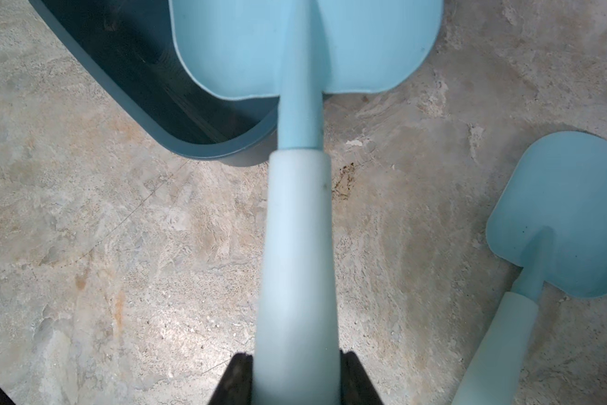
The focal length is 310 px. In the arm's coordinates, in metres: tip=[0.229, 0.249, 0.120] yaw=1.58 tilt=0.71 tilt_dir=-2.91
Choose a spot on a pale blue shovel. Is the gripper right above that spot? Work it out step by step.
Pale blue shovel: at (577, 207)
Spot straight below the gripper: (288, 370)
Gap right in the picture ≈ 0.154 m
Gap up in the picture ≈ 0.063 m
Picture right, in the arm's axes = (cos(yaw), sin(yaw)) = (cos(1.58), sin(1.58)) = (-0.009, 1.000)
Picture up, in the arm's axes = (-sin(yaw), cos(yaw)) = (-1.000, -0.009)
Move = gap right * picture right + gap up * picture up = 0.154 * (-0.009, 1.000) + 0.063 * (-1.000, -0.009) = (-0.064, 0.153) m
Target = tip + move = (0.229, 0.249) + (-0.064, 0.153) = (0.165, 0.402) m
Length of the move = sqrt((-0.064)^2 + 0.153^2) = 0.166 m
Lined up (within 0.02 m)? 0.166 >= 0.02, so no
